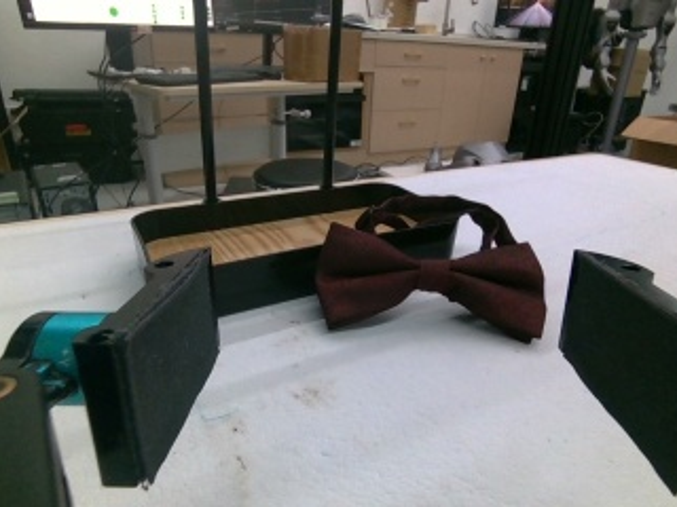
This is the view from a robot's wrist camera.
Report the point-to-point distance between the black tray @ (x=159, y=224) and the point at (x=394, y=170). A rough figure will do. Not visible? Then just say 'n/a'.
2.8 meters.
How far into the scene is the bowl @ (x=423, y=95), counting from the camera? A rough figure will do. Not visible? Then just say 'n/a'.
n/a
